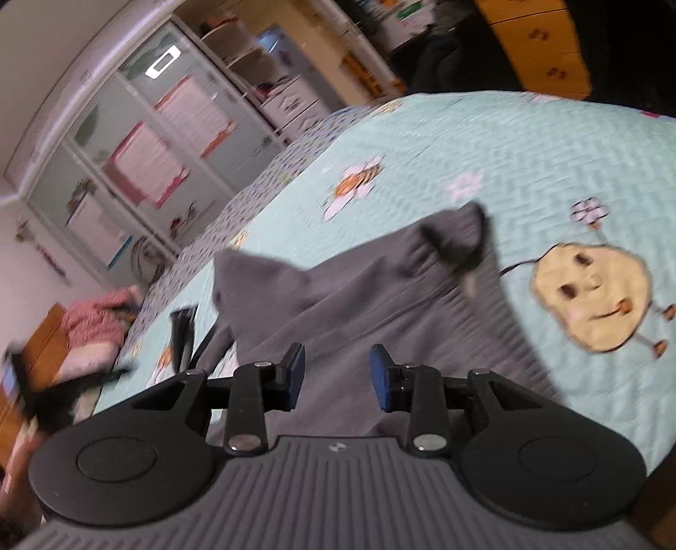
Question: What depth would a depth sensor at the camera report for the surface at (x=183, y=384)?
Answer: The camera is 8.1 cm from the surface at (x=183, y=384).

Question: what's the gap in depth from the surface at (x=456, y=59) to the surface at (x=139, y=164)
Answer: Close to 111.8 cm.

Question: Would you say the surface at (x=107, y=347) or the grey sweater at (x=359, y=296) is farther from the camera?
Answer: The surface at (x=107, y=347) is further.

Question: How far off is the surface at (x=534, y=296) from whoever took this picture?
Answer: Its depth is about 18.2 cm.

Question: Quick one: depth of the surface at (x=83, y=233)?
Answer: I'd estimate 207.3 cm.

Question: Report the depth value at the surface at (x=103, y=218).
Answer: 208.7 cm from the camera.

